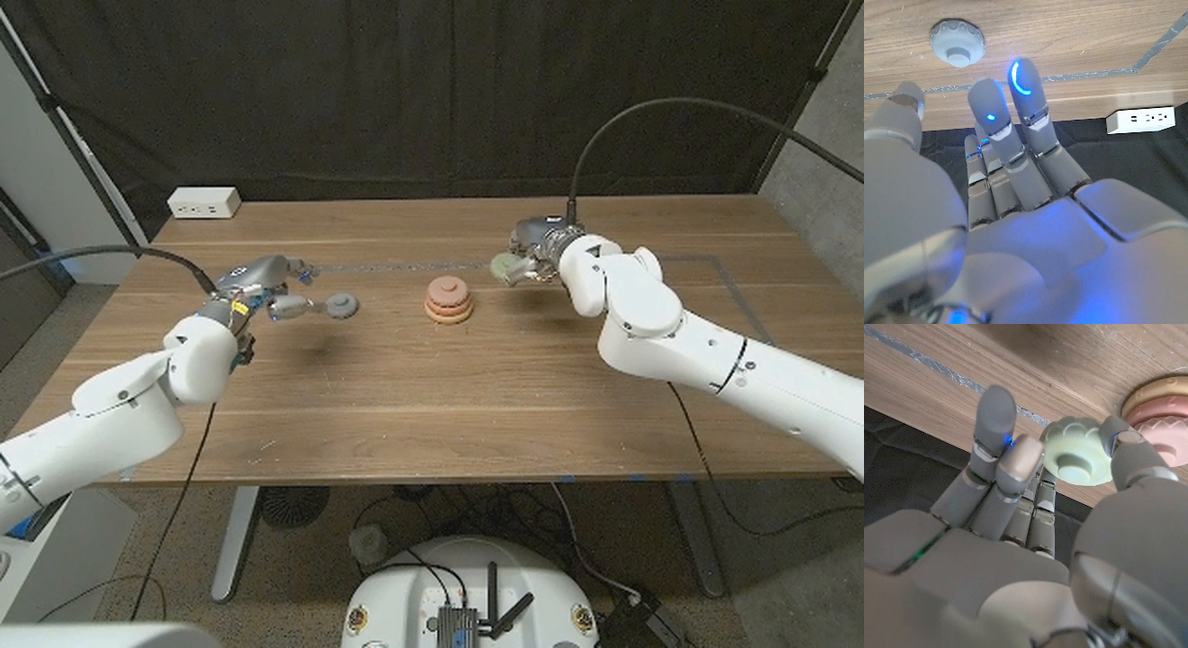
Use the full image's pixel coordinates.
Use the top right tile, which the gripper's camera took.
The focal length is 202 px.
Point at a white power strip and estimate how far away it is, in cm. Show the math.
Pixel: (1137, 117)
Endpoints: (1139, 109), (1141, 132)
Apparent size = √((1141 - 1139)² + (132 - 109)²) = 23 px
Actual size ≈ 5.6 cm
Depth = focal length × actual size / apparent size = 202 × 5.6 / 23 = 49.2 cm
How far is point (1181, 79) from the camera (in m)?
0.36
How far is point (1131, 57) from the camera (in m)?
0.29
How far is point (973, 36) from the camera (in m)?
0.21
